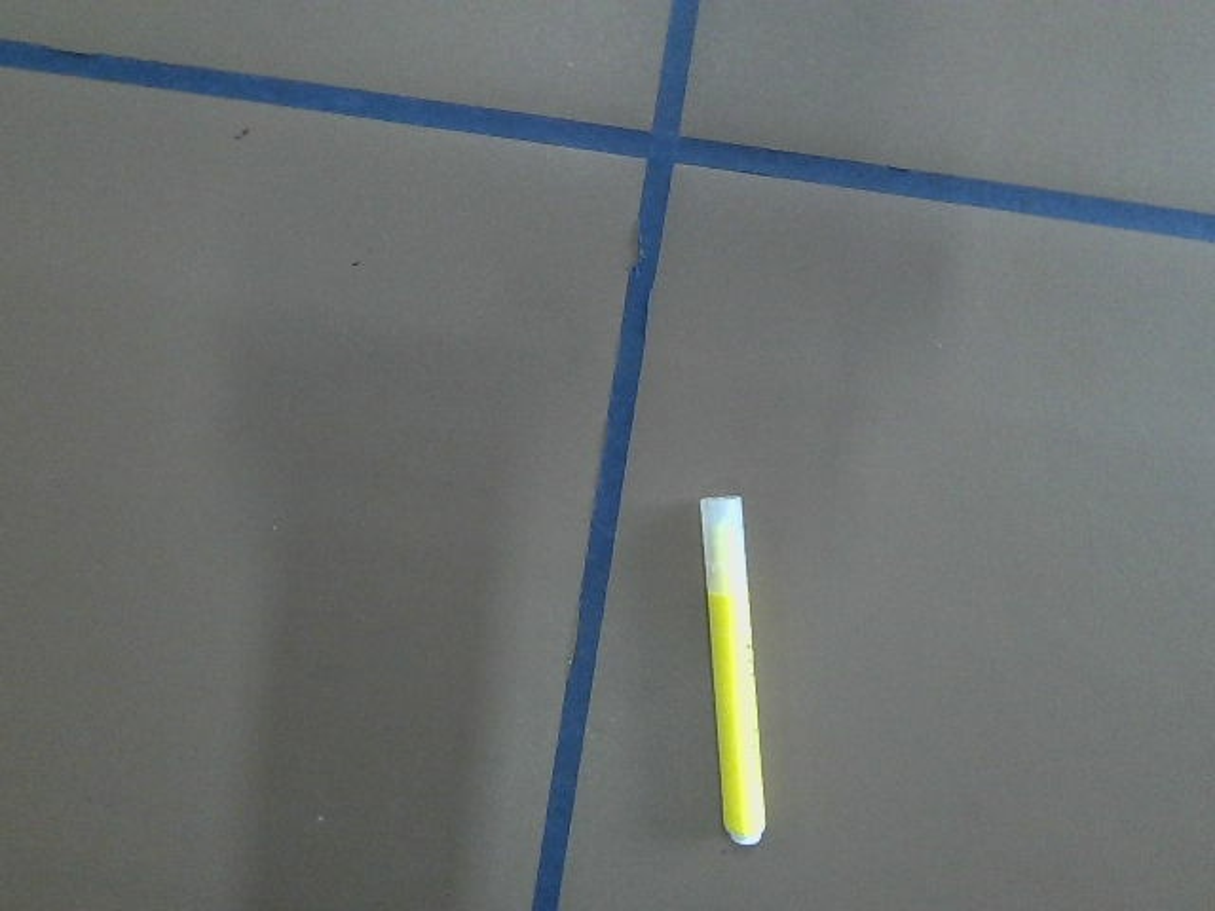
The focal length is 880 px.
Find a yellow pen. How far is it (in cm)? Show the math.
Pixel: (718, 511)
Opposite edges: (720, 498), (746, 843)
Size in pixels = √((746 - 720)² + (843 - 498)²) = 346 px
True size ≈ 13.2 cm
Depth = focal length × true size / size in pixels = 880 × 13.2 / 346 = 33.6 cm
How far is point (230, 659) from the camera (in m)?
0.345
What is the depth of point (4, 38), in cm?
33.6
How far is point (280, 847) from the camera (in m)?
0.348
